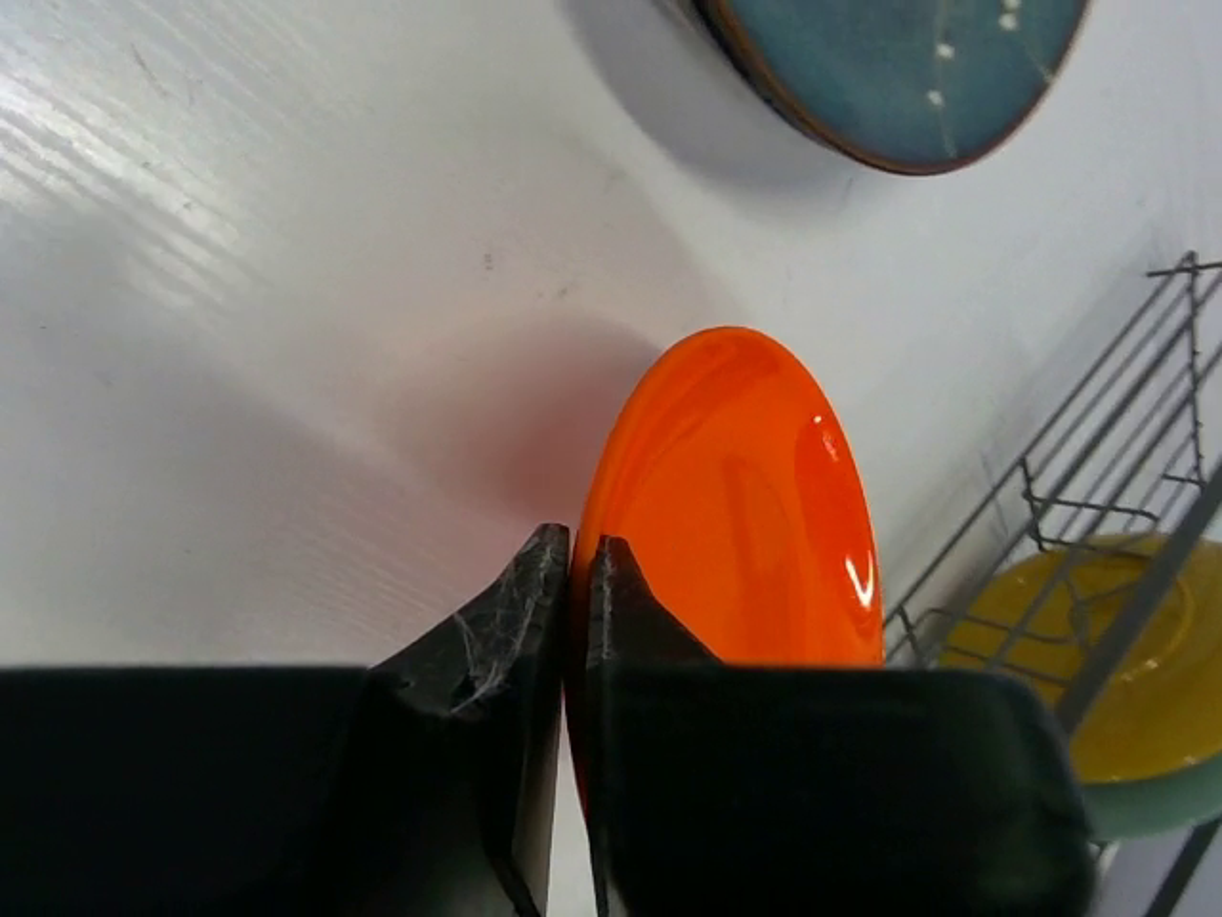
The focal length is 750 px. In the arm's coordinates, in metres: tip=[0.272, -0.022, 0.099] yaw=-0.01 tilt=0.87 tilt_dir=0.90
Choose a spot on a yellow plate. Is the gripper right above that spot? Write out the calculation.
Yellow plate: pixel (1152, 725)
Where the gripper would land: (416, 466)
Offset right in the picture: about 0.249 m
Offset up in the picture: about -0.116 m
Picture right, in the arm's axes = (cos(yaw), sin(yaw)) = (cos(-0.01), sin(-0.01)) = (1.000, -0.010)
Picture up, in the arm's axes = (-sin(yaw), cos(yaw)) = (0.010, 1.000)
Move = offset right * picture right + offset up * picture up = 0.249 * (1.000, -0.010) + (-0.116) * (0.010, 1.000) = (0.248, -0.118) m
Target = tip + move = (0.272, -0.022) + (0.248, -0.118) = (0.520, -0.140) m
Distance to move = sqrt(0.248^2 + (-0.118)^2) = 0.275 m
Lined up (within 0.02 m)? 0.275 >= 0.02, so no
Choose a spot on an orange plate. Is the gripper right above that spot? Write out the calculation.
Orange plate: pixel (728, 482)
Where the gripper would land: (416, 466)
Offset right in the picture: about 0.065 m
Offset up in the picture: about -0.001 m
Picture right, in the arm's axes = (cos(yaw), sin(yaw)) = (cos(-0.01), sin(-0.01)) = (1.000, -0.010)
Picture up, in the arm's axes = (-sin(yaw), cos(yaw)) = (0.010, 1.000)
Move = offset right * picture right + offset up * picture up = 0.065 * (1.000, -0.010) + (-0.001) * (0.010, 1.000) = (0.065, -0.002) m
Target = tip + move = (0.272, -0.022) + (0.065, -0.002) = (0.337, -0.024) m
Distance to move = sqrt(0.065^2 + (-0.002)^2) = 0.065 m
Lined up (within 0.02 m)? 0.065 >= 0.02, so no
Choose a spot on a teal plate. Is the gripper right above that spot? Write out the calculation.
Teal plate: pixel (913, 86)
Where the gripper would land: (416, 466)
Offset right in the picture: about 0.151 m
Offset up in the picture: about 0.115 m
Picture right, in the arm's axes = (cos(yaw), sin(yaw)) = (cos(-0.01), sin(-0.01)) = (1.000, -0.010)
Picture up, in the arm's axes = (-sin(yaw), cos(yaw)) = (0.010, 1.000)
Move = offset right * picture right + offset up * picture up = 0.151 * (1.000, -0.010) + 0.115 * (0.010, 1.000) = (0.152, 0.113) m
Target = tip + move = (0.272, -0.022) + (0.152, 0.113) = (0.424, 0.091) m
Distance to move = sqrt(0.152^2 + 0.113^2) = 0.189 m
Lined up (within 0.02 m)? 0.189 >= 0.02, so no
